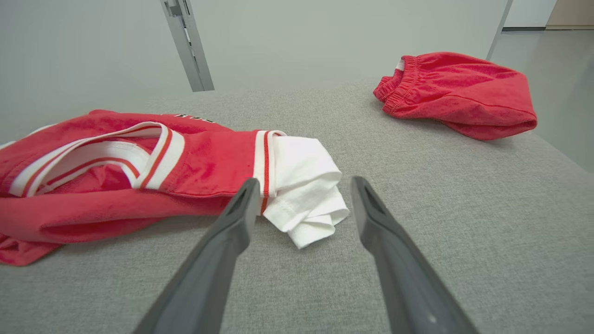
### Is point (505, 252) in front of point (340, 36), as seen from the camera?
Yes

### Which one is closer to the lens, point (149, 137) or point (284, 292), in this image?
Point (284, 292)

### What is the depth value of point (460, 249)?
17.1cm

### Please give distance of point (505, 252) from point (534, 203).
7.1cm

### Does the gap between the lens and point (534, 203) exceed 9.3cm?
Yes

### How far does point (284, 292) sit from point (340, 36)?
75.5cm

